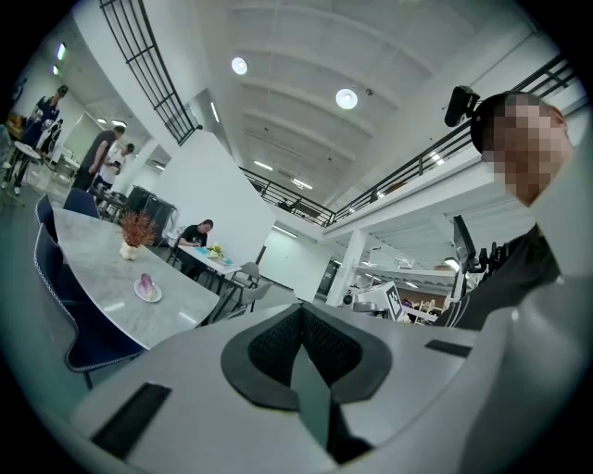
Going straight from the surface at (191, 241) to the surface at (297, 226) covers 3.64 m.
The z-distance from the camera to the surface at (364, 200) is 4.03 m.
The surface at (307, 289) has a depth from the camera of 5.84 m.
The picture puts the surface at (191, 241) at a depth of 1.91 m.
The camera is separated from the surface at (315, 151) by 5.71 m.
The depth of the surface at (297, 226) is 5.11 m.
